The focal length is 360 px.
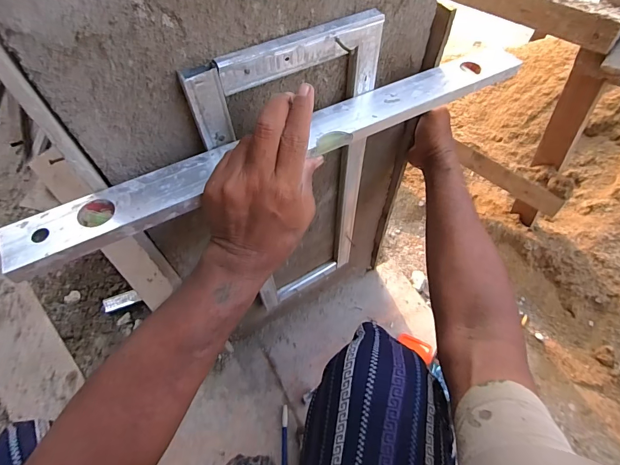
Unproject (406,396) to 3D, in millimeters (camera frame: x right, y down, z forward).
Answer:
(104, 173, 395)

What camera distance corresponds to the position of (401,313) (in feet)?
2.918

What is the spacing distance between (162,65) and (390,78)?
26.9 cm

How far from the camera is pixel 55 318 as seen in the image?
828 mm

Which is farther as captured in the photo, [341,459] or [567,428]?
[567,428]

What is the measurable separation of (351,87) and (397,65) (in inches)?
3.04

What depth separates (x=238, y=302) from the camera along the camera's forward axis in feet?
1.084

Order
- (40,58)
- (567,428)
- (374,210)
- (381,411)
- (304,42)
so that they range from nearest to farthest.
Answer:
(40,58), (304,42), (381,411), (374,210), (567,428)

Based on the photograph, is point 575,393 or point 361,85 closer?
point 361,85

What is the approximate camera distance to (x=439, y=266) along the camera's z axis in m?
0.462

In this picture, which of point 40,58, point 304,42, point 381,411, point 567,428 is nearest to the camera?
point 40,58

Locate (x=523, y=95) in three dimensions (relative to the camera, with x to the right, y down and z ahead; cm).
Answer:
(61.8, -39.6, 100.0)

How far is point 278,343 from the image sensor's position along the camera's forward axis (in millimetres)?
851

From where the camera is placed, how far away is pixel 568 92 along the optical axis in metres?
0.668

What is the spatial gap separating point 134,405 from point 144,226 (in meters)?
0.147

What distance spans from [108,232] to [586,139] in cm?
110.2

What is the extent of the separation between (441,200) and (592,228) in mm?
618

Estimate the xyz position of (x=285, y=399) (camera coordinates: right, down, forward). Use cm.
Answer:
(-5.1, 35.1, 79.5)

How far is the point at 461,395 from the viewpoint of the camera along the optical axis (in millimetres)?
348

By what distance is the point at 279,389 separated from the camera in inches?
31.72

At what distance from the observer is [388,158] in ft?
1.923

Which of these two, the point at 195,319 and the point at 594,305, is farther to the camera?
the point at 594,305

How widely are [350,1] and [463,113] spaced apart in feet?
3.018
